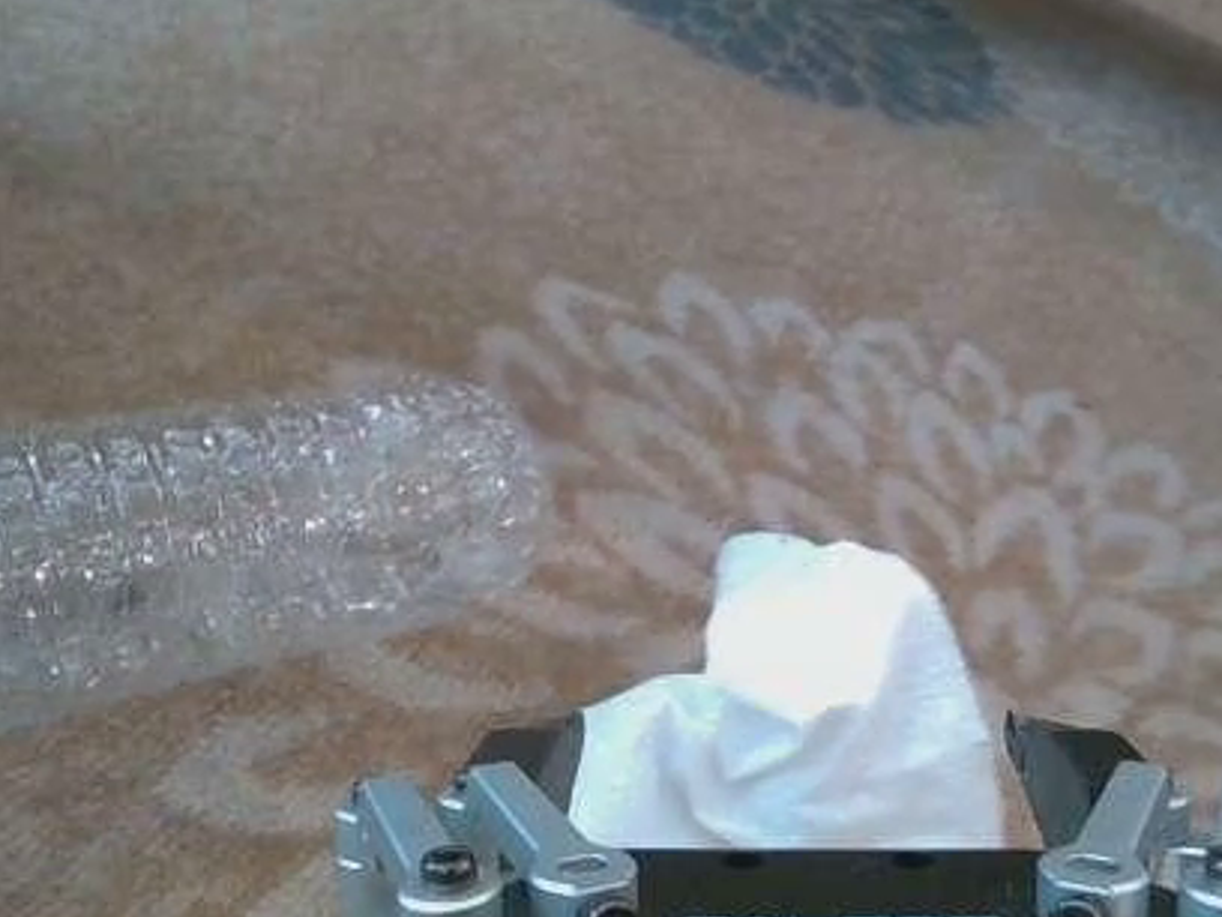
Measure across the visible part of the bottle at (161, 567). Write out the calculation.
Physical span ~ 5.9 cm
Edge pixels: (145, 416), (174, 681)
Span in pixels = sqrt((174 - 145)**2 + (681 - 416)**2) = 267 px
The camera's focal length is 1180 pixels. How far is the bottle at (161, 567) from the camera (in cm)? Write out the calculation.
Distance from the camera = focal length * physical span / span in pixels = 1180 * 5.9 / 267 = 26.1 cm
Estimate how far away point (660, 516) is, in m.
0.384
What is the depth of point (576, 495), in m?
0.377
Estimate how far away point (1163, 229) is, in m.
0.758
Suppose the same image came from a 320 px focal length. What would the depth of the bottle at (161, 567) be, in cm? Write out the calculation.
Distance from the camera = focal length * physical span / span in pixels = 320 * 5.9 / 267 = 7.1 cm
